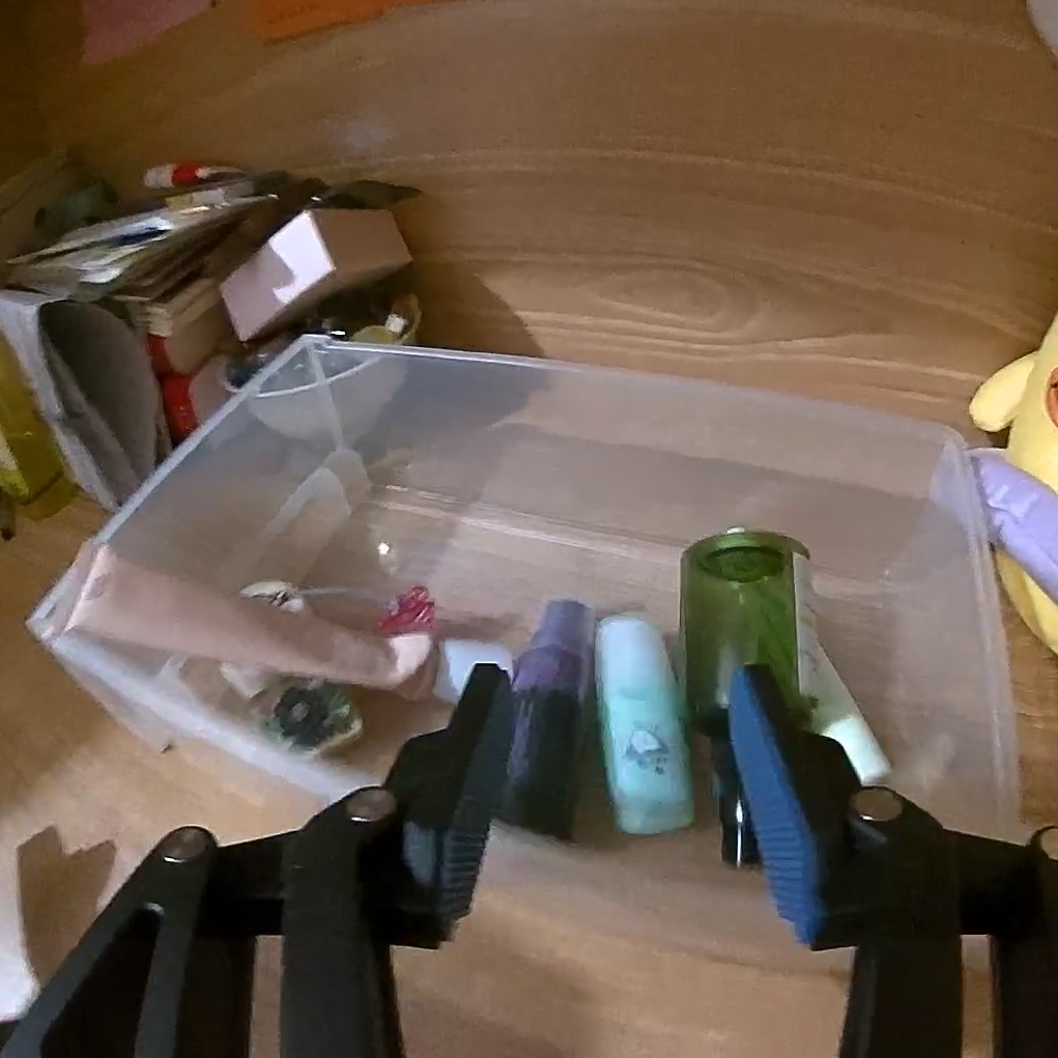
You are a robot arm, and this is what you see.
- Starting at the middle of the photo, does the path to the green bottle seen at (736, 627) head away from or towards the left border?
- away from
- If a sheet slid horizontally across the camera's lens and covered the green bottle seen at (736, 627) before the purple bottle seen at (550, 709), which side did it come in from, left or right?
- right
